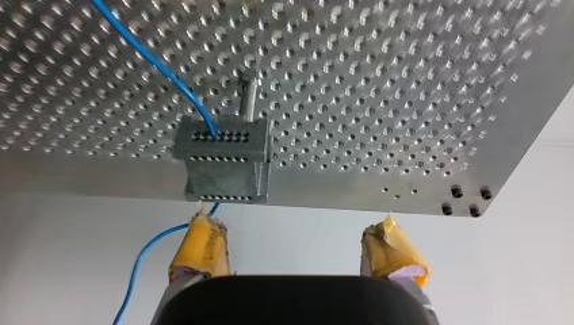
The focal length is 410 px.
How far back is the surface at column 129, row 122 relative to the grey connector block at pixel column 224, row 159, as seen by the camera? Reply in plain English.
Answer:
16.1 cm.
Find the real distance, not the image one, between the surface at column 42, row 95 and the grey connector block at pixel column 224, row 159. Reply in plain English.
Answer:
About 22.8 cm, straight-line.
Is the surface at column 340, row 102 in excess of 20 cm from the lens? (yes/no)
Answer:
yes
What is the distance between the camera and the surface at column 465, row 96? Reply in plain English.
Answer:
That's 33.0 cm.
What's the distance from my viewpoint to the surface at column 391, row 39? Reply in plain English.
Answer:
29.3 cm from the camera.
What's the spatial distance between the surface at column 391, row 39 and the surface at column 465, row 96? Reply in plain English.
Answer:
They're about 8.4 cm apart.
